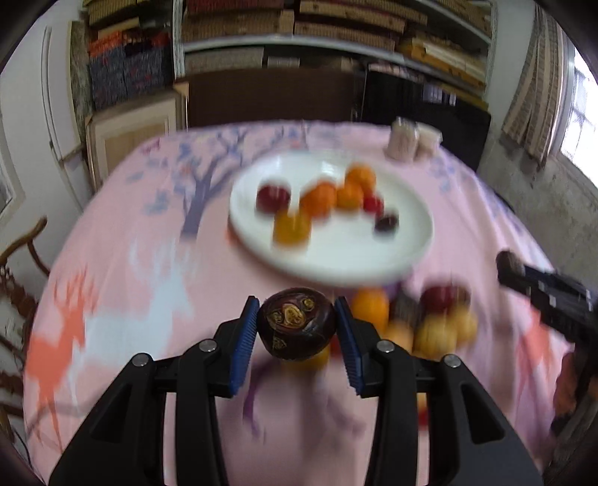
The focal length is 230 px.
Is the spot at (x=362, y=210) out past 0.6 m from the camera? no
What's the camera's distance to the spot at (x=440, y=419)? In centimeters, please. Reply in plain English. Looking through the camera, the spot at (x=440, y=419) is about 4.5 cm away.
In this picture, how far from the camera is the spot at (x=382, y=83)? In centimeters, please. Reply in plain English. In this image, the depth of the spot at (x=382, y=83) is roughly 84.8 cm.
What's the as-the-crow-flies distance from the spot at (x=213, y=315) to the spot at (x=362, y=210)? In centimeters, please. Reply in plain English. Measured in 3D, the distance from the spot at (x=213, y=315) to the spot at (x=362, y=210) is 22.6 cm.
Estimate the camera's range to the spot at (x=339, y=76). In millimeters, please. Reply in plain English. The spot at (x=339, y=76) lies at roughly 897 mm from the camera.
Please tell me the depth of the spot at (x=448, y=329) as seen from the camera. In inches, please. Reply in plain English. The spot at (x=448, y=329) lies at roughly 6.2 in from the camera.
